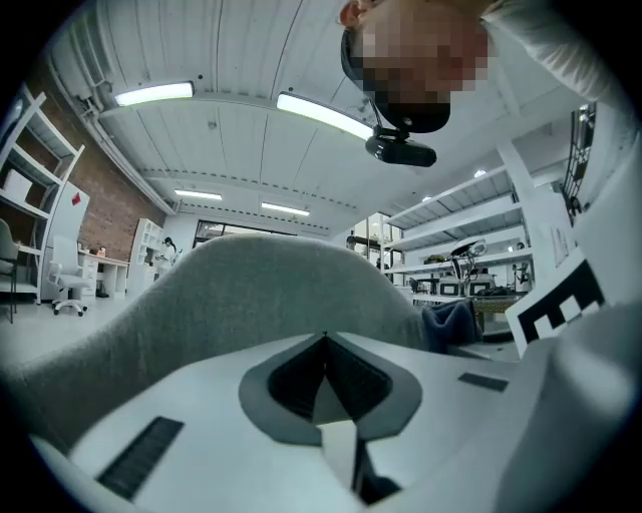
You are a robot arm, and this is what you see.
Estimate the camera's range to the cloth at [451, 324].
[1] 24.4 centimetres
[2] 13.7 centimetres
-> 2
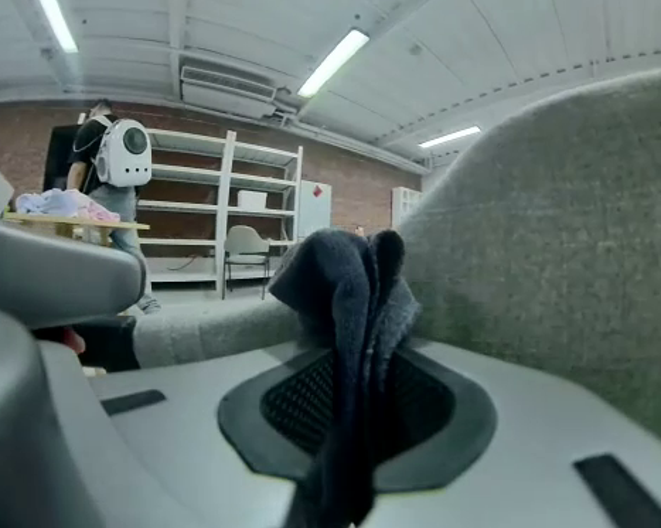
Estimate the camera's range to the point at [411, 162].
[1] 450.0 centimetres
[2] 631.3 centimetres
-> 1
